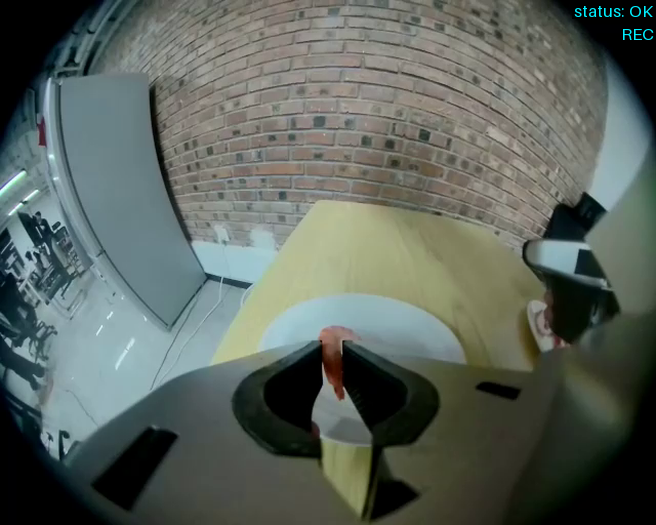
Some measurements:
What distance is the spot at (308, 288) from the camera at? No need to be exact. 18 cm
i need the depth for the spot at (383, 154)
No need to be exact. 48 cm
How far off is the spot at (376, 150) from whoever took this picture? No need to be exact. 47 cm
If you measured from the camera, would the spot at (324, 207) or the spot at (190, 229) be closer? the spot at (324, 207)
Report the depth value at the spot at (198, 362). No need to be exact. 64 cm
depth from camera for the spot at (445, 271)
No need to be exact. 22 cm
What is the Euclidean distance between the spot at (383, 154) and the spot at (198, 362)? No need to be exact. 138 cm
